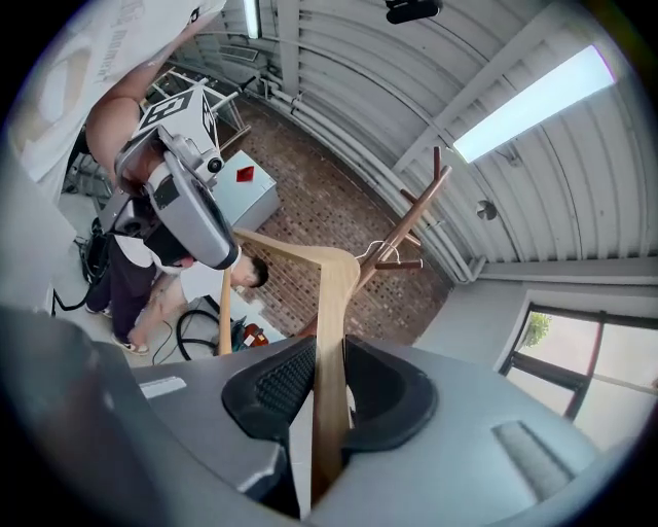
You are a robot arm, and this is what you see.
> Can you measure the spot at (459, 161) to the spot at (361, 162) in m? Tell me briefly.
Best guess: 1.10 m.
> Along the viewing direction, how far away is the spot at (285, 279) in m? Tell me briefly.
Depth: 1.78 m.
> distance from the spot at (311, 166) to the spot at (390, 377) in m? Answer in a sentence.
That's roughly 2.25 m.
> The spot at (459, 161) nearer to the lens than the spot at (390, 377)? (yes/no)
No.
> What is the depth value of the spot at (389, 302) in m? Answer in a sentence.
That's 1.93 m.
> Which sits closer to the camera, the spot at (374, 367) or the spot at (311, 166), in this frame? Tell me briefly.
Going with the spot at (374, 367).
> For this image, is the spot at (361, 162) less than 0.95 m away from the camera? (yes/no)
No.
